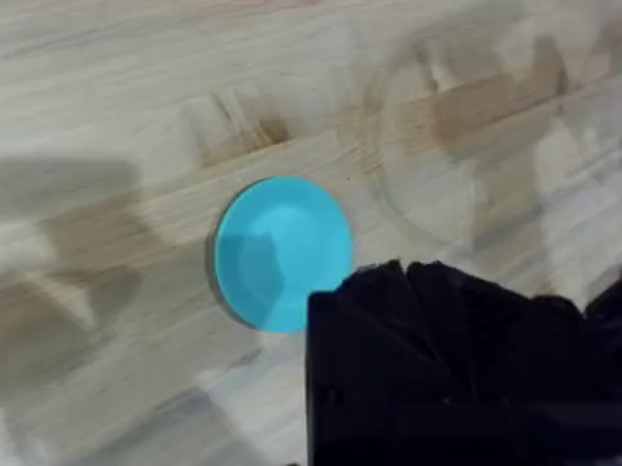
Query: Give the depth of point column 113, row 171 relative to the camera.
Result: 292 mm
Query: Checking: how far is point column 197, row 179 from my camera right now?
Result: 320 mm
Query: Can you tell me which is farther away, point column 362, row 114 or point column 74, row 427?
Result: Point column 362, row 114
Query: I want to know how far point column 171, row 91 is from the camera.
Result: 310 mm
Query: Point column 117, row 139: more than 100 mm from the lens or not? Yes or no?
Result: Yes
